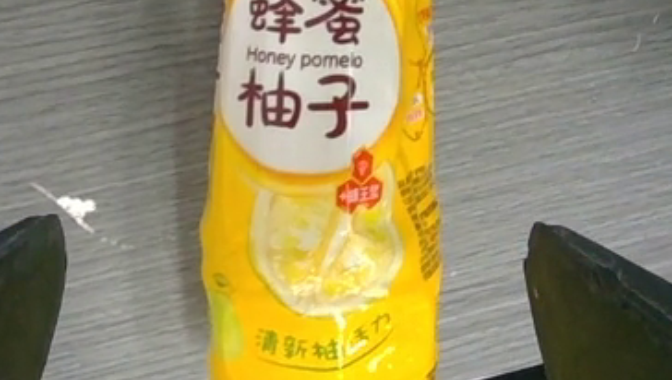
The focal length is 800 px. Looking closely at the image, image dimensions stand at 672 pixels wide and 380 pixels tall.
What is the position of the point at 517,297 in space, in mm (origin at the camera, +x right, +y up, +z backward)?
(66, -39, -296)

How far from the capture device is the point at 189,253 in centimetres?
25.8

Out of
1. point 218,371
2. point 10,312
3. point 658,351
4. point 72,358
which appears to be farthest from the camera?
point 72,358

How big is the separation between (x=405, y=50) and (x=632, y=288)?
104mm

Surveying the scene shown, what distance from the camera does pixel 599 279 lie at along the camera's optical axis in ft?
0.375

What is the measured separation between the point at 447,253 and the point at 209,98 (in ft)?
0.330

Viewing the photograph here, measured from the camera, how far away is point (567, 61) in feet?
0.876

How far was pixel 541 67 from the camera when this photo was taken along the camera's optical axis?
265 millimetres

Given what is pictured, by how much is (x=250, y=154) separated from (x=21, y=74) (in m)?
0.079

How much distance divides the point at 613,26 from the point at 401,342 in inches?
5.19

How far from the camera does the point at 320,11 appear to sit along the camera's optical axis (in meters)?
0.184

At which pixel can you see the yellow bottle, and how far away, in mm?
(322, 61), 186 mm

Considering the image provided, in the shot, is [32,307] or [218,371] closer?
[32,307]

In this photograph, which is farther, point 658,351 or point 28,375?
point 28,375

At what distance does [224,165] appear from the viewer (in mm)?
204

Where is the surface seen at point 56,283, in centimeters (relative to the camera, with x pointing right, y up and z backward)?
(-5.1, -1.7, -14.5)

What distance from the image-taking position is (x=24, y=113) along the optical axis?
0.229 meters

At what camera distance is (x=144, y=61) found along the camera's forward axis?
0.232 m
